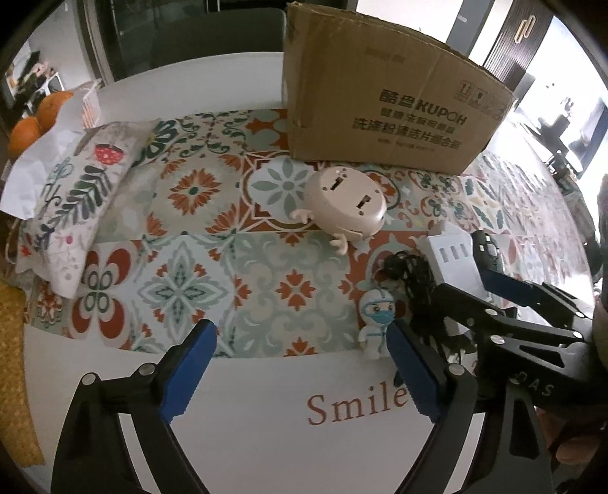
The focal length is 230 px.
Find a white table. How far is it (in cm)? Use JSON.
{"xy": [258, 418], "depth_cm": 13.7}
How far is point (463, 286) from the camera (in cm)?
14.1
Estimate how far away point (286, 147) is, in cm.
23.3
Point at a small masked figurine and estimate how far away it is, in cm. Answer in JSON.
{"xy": [376, 323], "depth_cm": 15.1}
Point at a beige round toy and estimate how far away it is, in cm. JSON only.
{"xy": [344, 203], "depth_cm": 16.7}
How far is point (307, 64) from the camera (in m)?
0.12
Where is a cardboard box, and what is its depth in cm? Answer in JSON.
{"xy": [384, 103], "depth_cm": 15.6}
